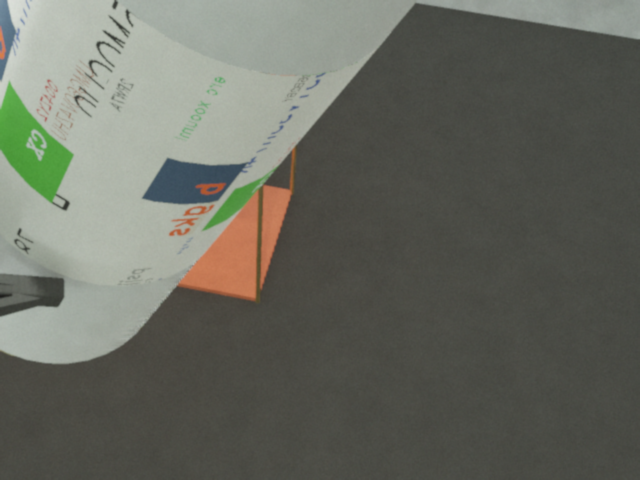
how far away is the point at 335,390 from the camera in this shot
Options: 102.6 cm | 149.0 cm
149.0 cm
What's farther from the viewpoint: the point at 330,39 or the point at 41,261?
Options: the point at 41,261 | the point at 330,39
the point at 41,261
Work out how far the point at 330,39 is from the point at 166,163.
Options: 5.6 cm | 8.9 cm
5.6 cm
What's the z-distance of the point at 228,222 from the camera?
Options: 26.7 cm | 43.4 cm | 16.4 cm
26.7 cm
